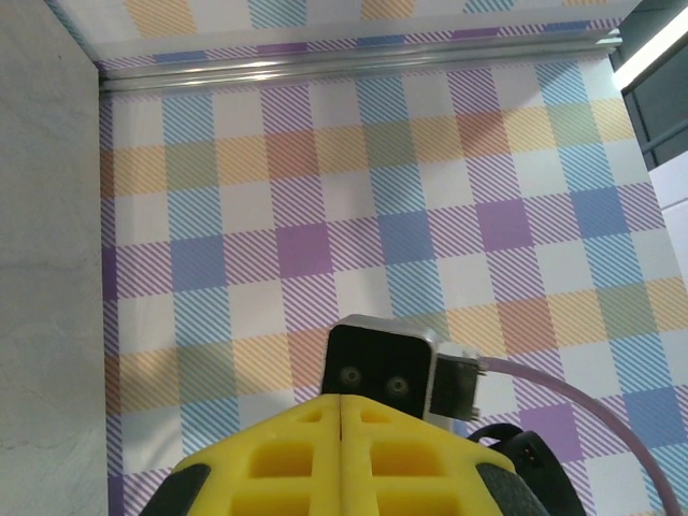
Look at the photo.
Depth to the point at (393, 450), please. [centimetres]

7.2 centimetres

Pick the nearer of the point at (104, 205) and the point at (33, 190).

the point at (33, 190)

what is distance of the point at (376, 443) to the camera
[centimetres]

7.1 centimetres

